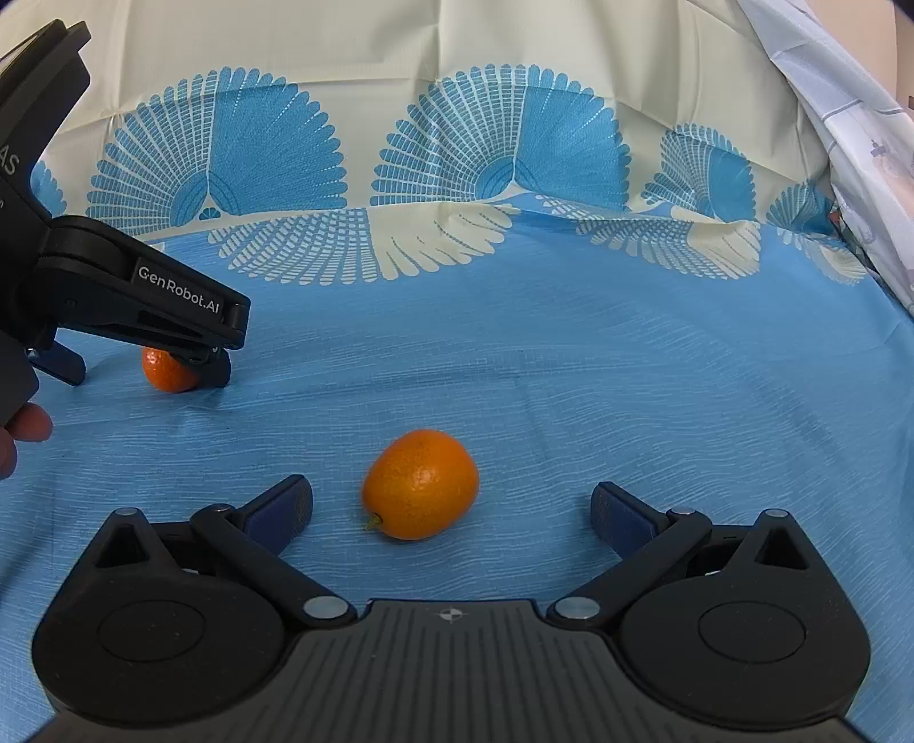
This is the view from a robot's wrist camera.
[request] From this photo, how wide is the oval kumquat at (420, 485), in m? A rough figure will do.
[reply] 0.04 m.
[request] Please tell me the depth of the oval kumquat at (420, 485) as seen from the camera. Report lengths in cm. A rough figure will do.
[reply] 12 cm.
